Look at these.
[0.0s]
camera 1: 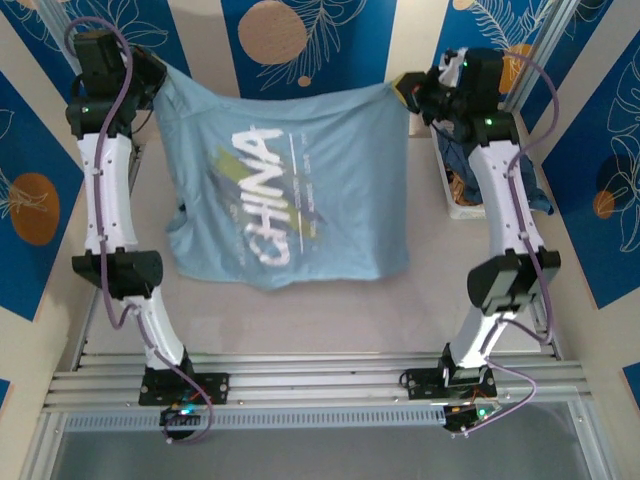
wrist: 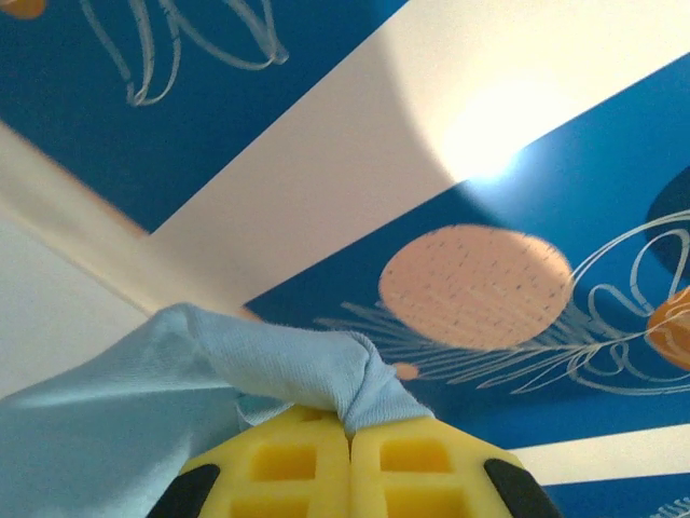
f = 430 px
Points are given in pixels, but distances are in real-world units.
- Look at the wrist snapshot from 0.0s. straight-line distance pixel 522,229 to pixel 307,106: 19.6 cm.
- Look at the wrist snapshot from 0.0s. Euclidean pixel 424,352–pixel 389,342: 4.1 cm.
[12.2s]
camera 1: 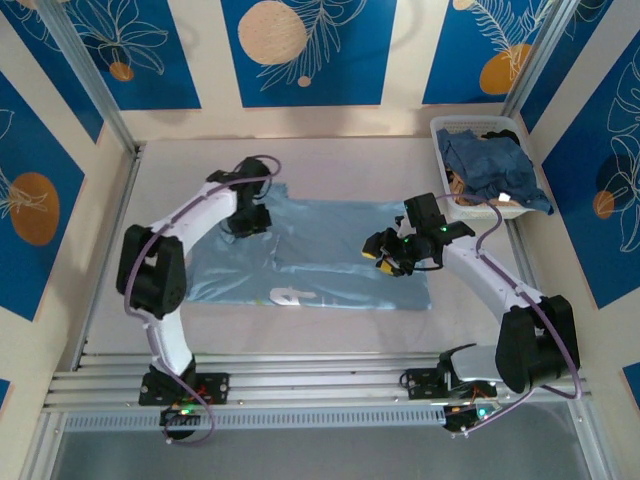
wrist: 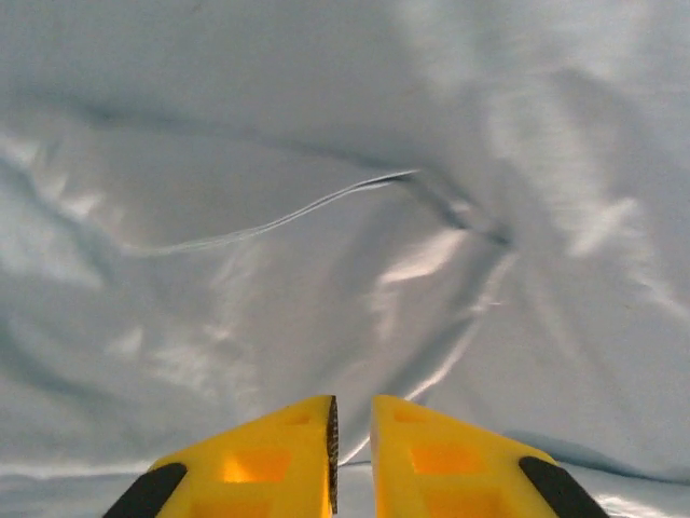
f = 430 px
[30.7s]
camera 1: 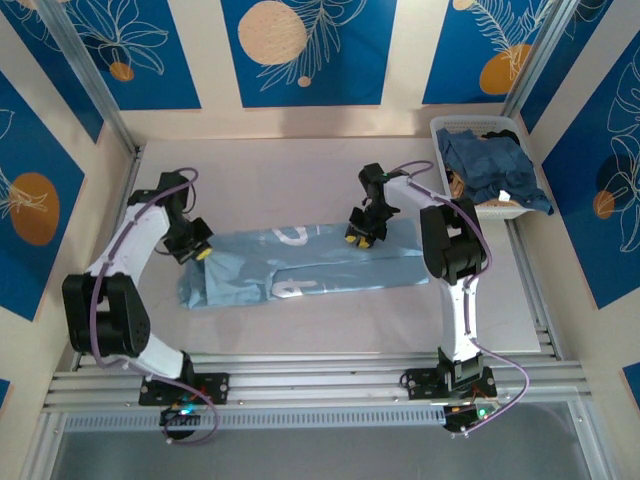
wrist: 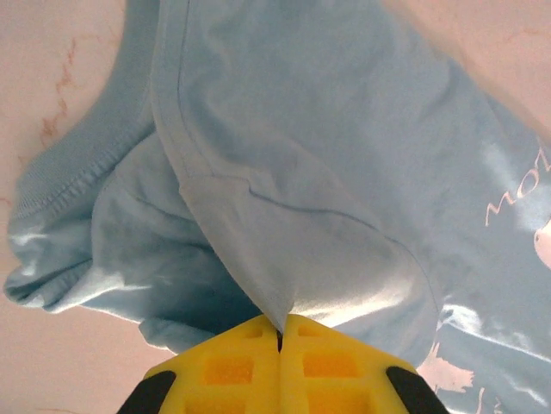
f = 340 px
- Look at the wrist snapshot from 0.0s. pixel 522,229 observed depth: 34.4 cm.
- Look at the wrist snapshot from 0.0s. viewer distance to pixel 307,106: 30.7 cm.
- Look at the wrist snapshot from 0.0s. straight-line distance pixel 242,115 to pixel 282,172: 5.3 cm.
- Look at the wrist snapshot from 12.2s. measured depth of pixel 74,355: 15.5 cm.
